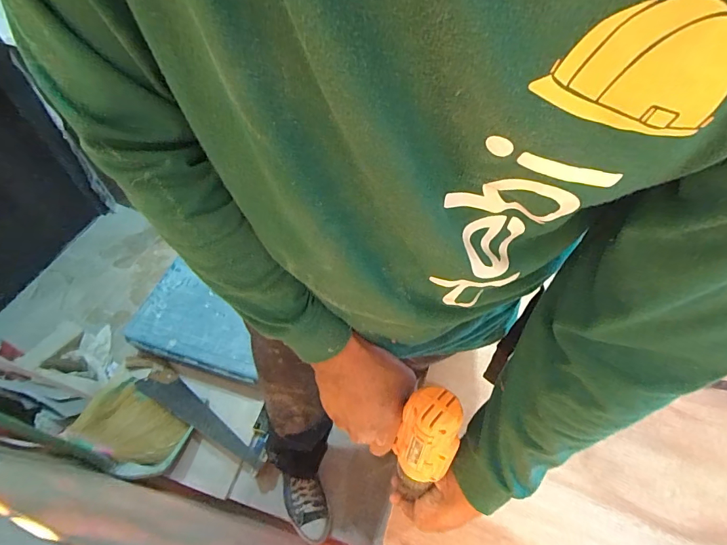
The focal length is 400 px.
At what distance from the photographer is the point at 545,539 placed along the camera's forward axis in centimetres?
54.9

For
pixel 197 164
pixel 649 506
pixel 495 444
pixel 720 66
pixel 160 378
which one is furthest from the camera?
pixel 160 378

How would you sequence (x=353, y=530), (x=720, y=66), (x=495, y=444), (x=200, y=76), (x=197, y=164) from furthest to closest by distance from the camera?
(x=353, y=530) > (x=495, y=444) > (x=197, y=164) > (x=200, y=76) > (x=720, y=66)

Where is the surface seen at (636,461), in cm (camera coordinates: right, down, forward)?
(40.6, 28.2, 59.3)

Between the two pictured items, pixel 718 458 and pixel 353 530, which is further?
pixel 353 530

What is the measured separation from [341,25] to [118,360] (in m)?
1.829

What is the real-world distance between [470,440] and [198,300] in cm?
110.7

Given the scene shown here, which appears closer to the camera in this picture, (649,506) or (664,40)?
(664,40)

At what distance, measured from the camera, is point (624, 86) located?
15.2 cm

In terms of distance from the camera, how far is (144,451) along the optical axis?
1.116m

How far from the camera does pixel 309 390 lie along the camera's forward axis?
2.105ft

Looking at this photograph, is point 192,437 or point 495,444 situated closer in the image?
point 495,444

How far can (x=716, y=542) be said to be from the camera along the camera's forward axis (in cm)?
55.2

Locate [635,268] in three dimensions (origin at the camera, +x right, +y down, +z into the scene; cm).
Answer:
(16.7, -0.2, 24.5)

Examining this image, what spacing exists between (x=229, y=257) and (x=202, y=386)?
108.1cm

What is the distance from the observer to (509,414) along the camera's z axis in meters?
0.376

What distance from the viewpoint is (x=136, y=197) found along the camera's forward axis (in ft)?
0.927

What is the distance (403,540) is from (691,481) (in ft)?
1.432

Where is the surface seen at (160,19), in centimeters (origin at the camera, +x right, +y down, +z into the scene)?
(-9.3, -11.6, 18.2)

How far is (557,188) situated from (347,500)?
45.27 inches

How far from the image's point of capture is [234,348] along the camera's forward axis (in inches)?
47.87

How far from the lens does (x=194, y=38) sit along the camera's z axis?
0.613ft

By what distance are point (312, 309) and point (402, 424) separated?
163 millimetres
